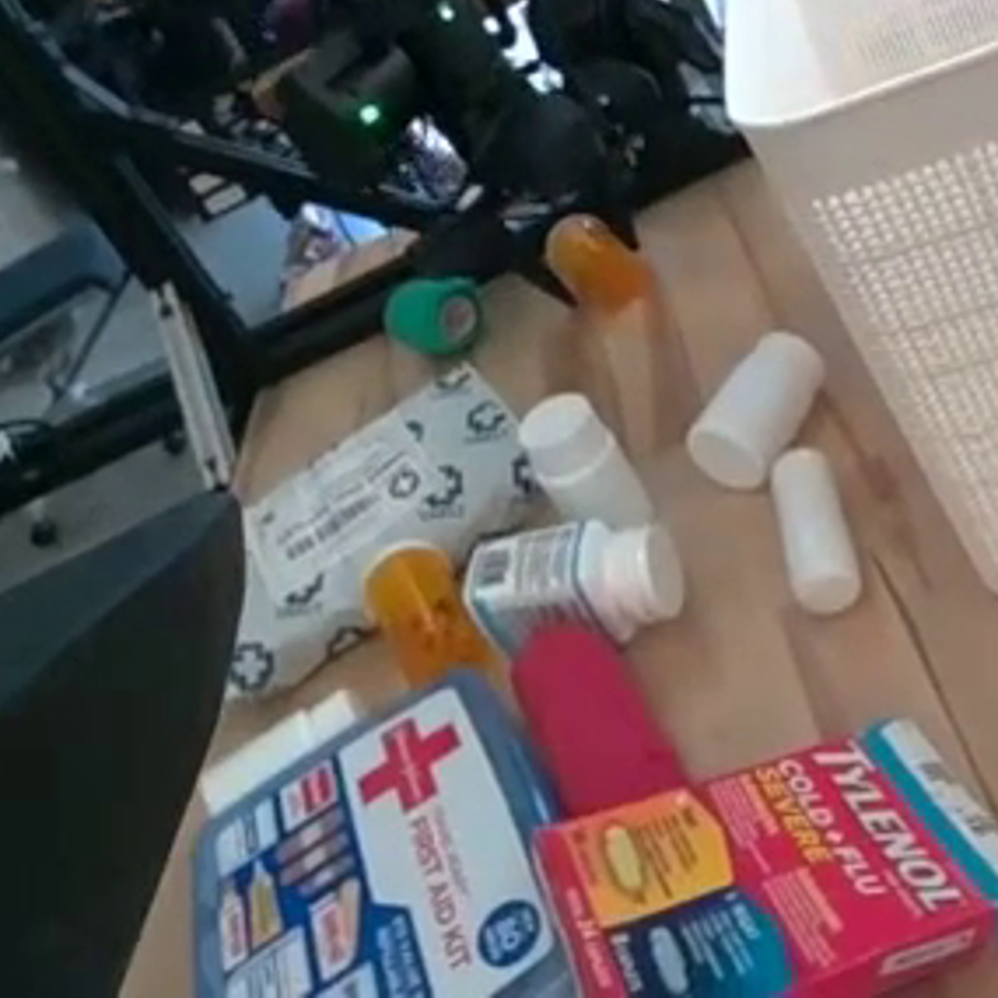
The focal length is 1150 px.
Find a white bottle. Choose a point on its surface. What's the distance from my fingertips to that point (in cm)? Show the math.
Where the fingertips would meet: at (668, 559), depth ≈ 10.9 cm
White bottle: at (597, 576), depth ≈ 45.6 cm
Ahead = object depth − fingertip depth = 45.6 − 10.9 = 34.7 cm
Right of the fingertips ≈ 0.5 cm
Down from the fingertips ≈ 6.6 cm
Total distance = √(ahead² + right² + down²) = √(34.7² + 0.5² + 6.6²) = 35.3 cm
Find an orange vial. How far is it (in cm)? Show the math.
Pixel: (597, 264)
Edge pixels: (555, 225), (631, 302)
Apparent span = √((631 − 555)² + (302 − 225)²) = 108 px
Real span ≈ 6.7 cm
Distance = focal length × real span / apparent span = 1150 × 6.7 / 108 = 71.3 cm
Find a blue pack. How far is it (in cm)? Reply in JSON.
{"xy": [369, 898], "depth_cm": 36.1}
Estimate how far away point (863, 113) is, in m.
0.281
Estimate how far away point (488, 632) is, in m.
0.474
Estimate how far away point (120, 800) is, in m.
0.082
